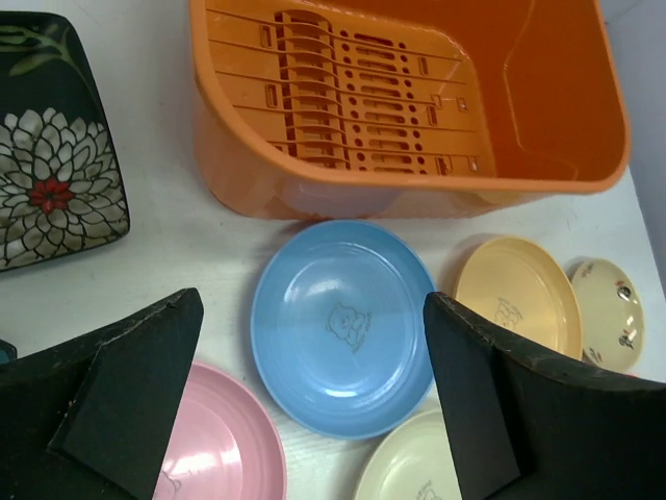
Where in the image do you see the blue plate, and how far from the camera (in inches)? -> [342, 323], 16 inches
Locate the bin with one point. -> [416, 103]
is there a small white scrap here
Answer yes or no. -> No
How far into the scene is the point at [391, 115], counting from the camera, in inches? Round it. -> 18
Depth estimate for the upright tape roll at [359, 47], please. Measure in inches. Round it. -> Not found
Depth estimate for the point at [186, 118], please. Measure in inches. Round it. -> 15
